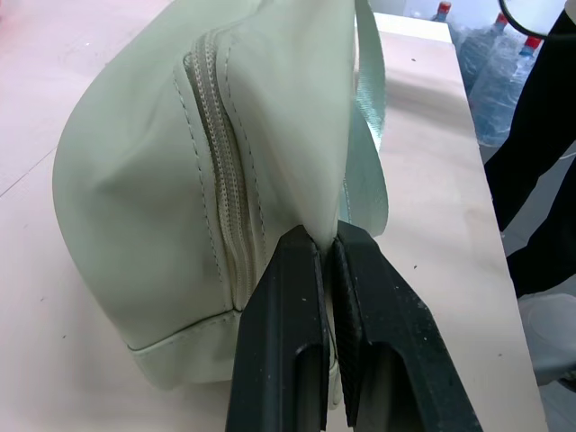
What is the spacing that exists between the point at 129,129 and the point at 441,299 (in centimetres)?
21.3

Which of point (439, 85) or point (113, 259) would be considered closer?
point (113, 259)

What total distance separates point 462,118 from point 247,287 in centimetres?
38.6

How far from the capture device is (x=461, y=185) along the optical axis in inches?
12.54

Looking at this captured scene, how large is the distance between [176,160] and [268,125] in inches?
1.08

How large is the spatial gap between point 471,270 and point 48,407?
267 millimetres

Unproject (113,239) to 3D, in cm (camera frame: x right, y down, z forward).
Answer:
(-5.2, 0.7, 10.6)

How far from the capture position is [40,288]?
0.711 ft

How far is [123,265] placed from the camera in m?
0.107

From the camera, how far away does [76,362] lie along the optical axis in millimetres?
188

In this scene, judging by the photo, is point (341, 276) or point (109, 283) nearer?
point (341, 276)

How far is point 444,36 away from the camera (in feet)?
1.946

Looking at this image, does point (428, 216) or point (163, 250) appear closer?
point (163, 250)

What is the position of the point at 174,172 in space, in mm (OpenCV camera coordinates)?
(-31, -12, 95)

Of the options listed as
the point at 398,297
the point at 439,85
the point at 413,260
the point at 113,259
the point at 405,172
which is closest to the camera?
the point at 398,297

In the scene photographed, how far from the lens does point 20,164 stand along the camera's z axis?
0.955 feet

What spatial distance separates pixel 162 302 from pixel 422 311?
0.262ft

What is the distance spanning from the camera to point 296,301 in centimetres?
6.4

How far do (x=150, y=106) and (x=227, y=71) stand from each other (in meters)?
0.029

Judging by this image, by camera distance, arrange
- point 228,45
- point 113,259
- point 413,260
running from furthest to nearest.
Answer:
point 413,260
point 113,259
point 228,45

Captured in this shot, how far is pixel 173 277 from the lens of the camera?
4.26 inches

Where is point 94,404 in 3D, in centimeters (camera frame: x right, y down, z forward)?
(-9.7, 9.4, 17.3)

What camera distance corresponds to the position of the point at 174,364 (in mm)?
125
